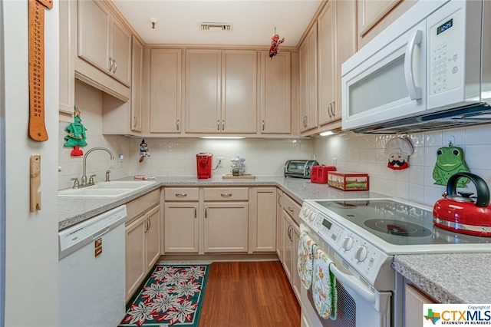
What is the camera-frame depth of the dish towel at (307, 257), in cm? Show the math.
Edges: (307, 234), (303, 286)
Actual size across the line of sight ≈ 25.4 cm
Size in pixels = √((307 - 303)² + (286 - 234)²) = 52 px
Focal length ≈ 230 px
Distance = focal length · actual size / size in pixels = 230 · 25.4 / 52 = 112.3 cm
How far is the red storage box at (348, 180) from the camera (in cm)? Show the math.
Edges: (327, 180), (369, 182)
Actual size across the line of sight ≈ 31.2 cm
Size in pixels = √((369 - 327)² + (182 - 180)²) = 42 px
Distance = focal length · actual size / size in pixels = 230 · 31.2 / 42 = 170.9 cm
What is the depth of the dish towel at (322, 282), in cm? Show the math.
Edges: (323, 251), (323, 319)
Actual size across the line of sight ≈ 26.2 cm
Size in pixels = 319 - 251 = 68 px
Distance = focal length · actual size / size in pixels = 230 · 26.2 / 68 = 88.6 cm
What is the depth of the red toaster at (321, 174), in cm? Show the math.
Edges: (310, 170), (336, 170)
Actual size across the line of sight ≈ 24.1 cm
Size in pixels = 336 - 310 = 26 px
Distance = focal length · actual size / size in pixels = 230 · 24.1 / 26 = 213.2 cm
